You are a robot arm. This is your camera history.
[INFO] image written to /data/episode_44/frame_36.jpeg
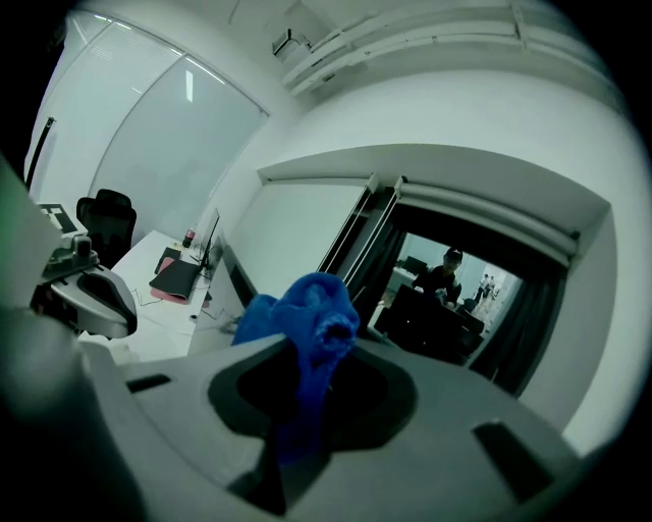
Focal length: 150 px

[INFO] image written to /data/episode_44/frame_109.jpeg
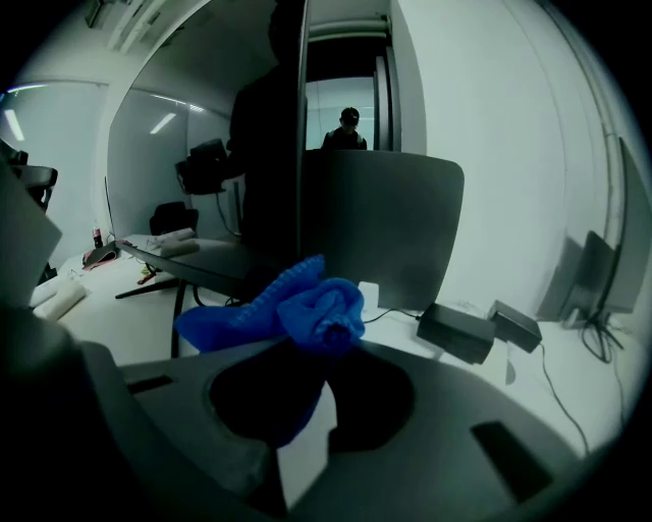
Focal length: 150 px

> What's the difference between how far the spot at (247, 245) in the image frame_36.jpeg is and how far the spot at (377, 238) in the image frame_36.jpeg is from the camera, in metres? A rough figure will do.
~0.55m.
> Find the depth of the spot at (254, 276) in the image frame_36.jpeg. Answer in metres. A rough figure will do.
~0.96m.
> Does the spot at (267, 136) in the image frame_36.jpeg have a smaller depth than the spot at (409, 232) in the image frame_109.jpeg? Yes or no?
No.
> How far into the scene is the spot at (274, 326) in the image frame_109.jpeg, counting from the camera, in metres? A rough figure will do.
~0.10m.
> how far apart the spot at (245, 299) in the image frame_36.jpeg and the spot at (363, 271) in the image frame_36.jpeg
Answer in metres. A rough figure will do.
~0.55m.
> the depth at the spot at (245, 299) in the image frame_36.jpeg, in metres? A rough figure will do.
~0.17m.
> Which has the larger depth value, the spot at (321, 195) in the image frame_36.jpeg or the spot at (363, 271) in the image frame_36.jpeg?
The spot at (321, 195) in the image frame_36.jpeg.
